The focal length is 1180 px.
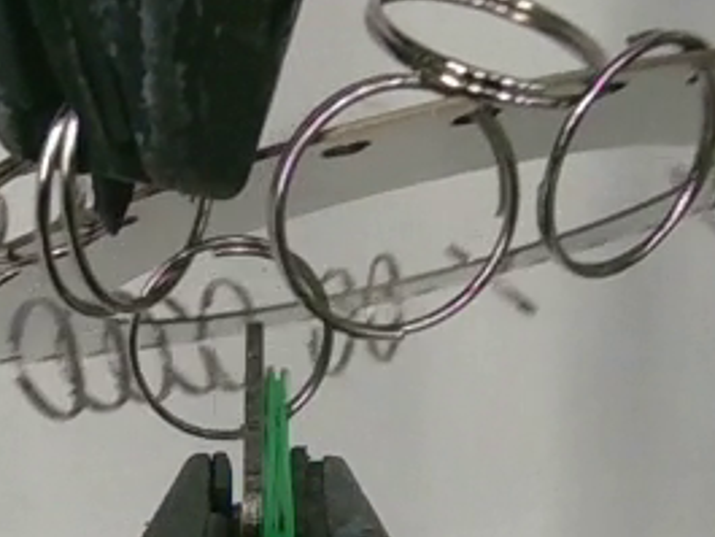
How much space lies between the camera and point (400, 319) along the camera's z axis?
0.408 metres

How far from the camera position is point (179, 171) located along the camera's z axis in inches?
3.47

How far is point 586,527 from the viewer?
392 mm

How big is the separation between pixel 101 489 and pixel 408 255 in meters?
0.163

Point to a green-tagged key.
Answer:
(273, 465)

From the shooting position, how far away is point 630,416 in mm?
385

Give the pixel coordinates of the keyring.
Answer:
[635,160]

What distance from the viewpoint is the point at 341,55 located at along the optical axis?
416 mm

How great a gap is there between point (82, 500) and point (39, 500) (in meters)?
0.022

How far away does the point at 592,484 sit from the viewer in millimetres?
391

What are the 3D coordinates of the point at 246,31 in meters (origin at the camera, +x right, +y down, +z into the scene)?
(-0.008, -0.018, 0.088)

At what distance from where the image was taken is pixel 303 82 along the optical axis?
42.3cm

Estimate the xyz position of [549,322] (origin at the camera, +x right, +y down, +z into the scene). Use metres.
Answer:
(0.063, 0.018, 0.394)

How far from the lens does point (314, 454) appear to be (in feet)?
1.406
